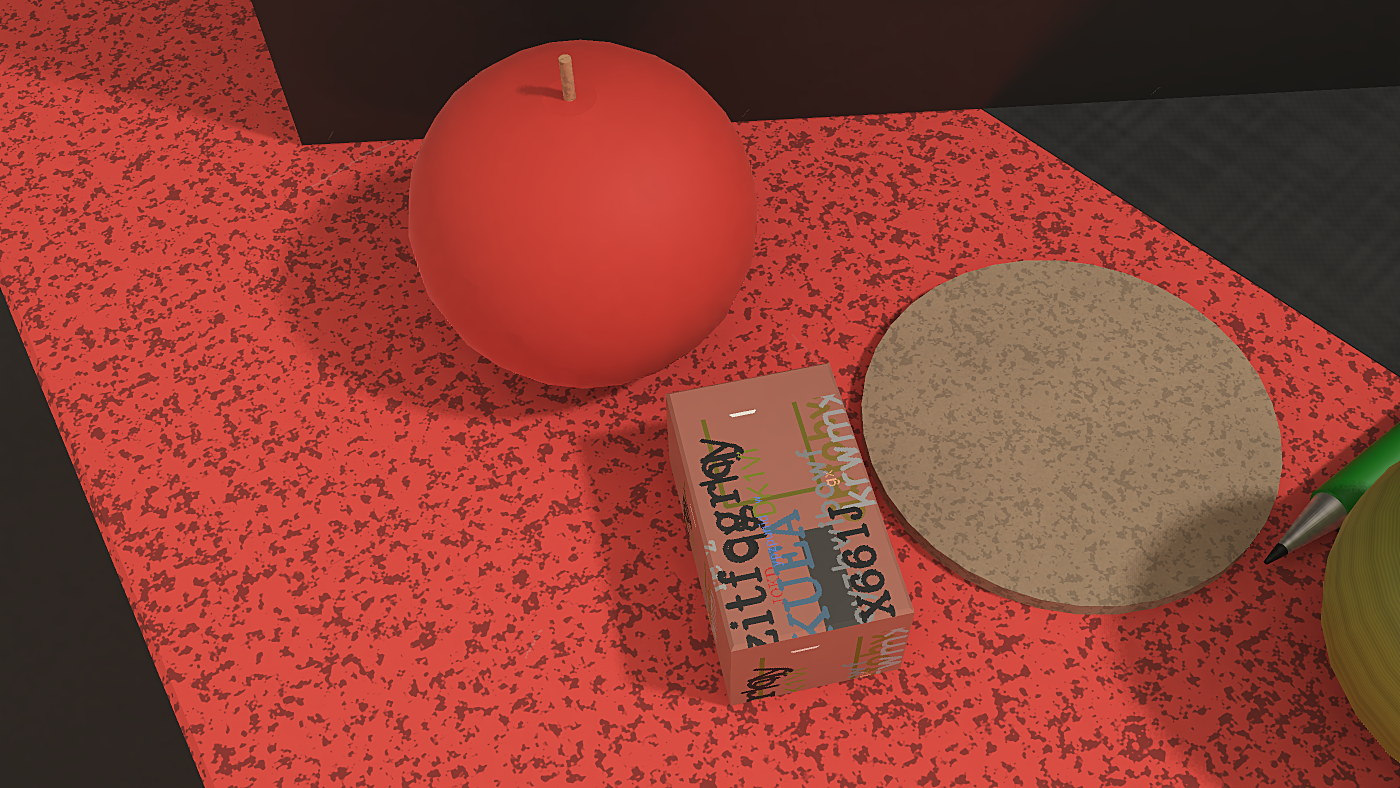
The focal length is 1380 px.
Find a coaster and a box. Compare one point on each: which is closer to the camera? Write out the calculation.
Coaster: pixel (1070, 437), depth ≈ 31.2 cm
Box: pixel (786, 534), depth ≈ 27.2 cm
Comparison: 27.2 < 31.2
Closer to the camera: box
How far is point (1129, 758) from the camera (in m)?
0.27
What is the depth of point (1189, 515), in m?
0.30
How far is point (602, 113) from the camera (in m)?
0.28
